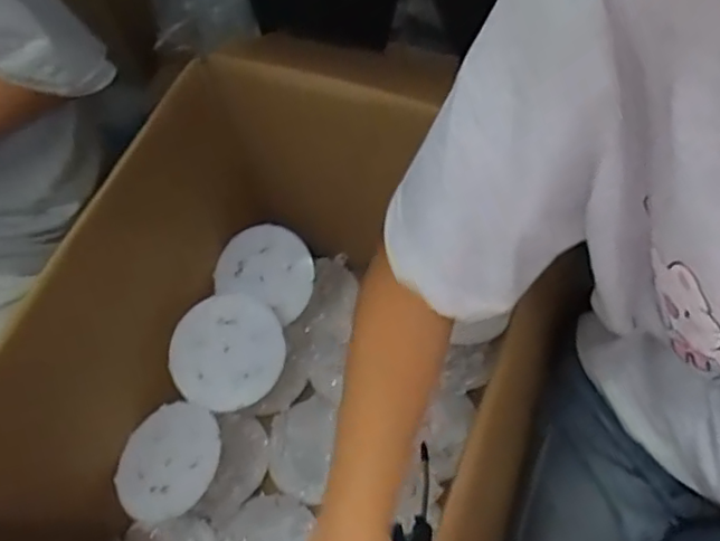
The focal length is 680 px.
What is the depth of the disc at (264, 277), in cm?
85.0
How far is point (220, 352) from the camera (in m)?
0.771
